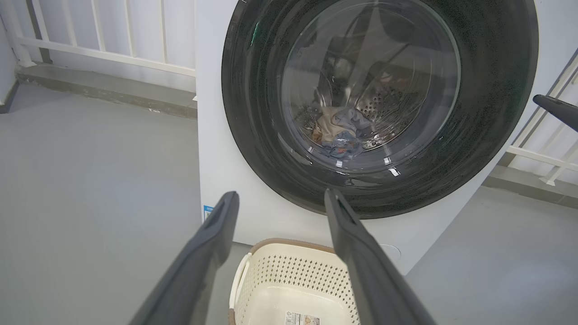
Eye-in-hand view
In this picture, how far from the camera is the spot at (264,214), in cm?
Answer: 51.2 cm or so.
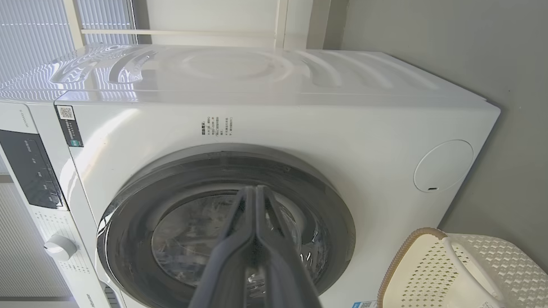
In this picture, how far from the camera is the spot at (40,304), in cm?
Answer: 160.1 cm or so.
